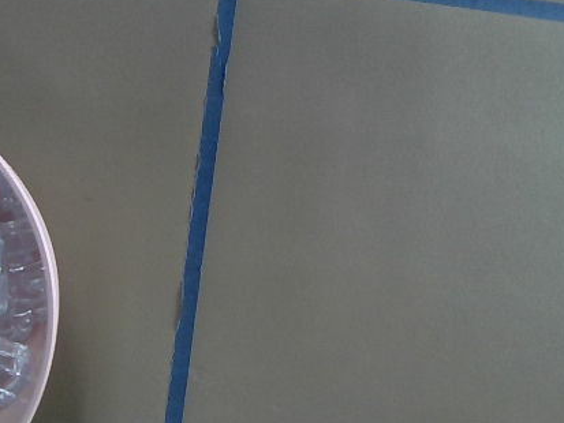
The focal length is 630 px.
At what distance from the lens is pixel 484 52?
0.37 m

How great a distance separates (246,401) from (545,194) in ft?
0.69

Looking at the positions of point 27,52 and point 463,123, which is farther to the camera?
point 463,123

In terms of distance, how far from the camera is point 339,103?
36.0 cm

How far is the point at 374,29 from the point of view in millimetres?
361

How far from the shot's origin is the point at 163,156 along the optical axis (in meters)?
0.35

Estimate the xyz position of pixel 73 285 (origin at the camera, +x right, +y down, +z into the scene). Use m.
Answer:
(-0.117, 0.042, 0.348)

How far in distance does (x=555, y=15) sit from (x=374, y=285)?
0.607 ft

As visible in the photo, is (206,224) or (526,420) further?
(526,420)

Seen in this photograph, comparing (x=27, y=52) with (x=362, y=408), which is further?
(x=362, y=408)

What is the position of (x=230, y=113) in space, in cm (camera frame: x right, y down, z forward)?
(-2.9, -5.5, 35.4)

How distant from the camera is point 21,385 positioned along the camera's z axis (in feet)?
0.98

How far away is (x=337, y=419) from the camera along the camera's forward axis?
1.209ft

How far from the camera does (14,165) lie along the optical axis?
0.34m

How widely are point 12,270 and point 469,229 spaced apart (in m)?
0.25

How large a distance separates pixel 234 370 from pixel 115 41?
0.648ft

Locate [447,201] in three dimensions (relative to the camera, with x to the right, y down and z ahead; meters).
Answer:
(0.094, -0.006, 0.370)

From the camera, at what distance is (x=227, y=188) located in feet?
1.17

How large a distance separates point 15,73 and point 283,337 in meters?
0.21

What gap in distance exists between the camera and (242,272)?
0.36m

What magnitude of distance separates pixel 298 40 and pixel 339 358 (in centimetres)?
18.3
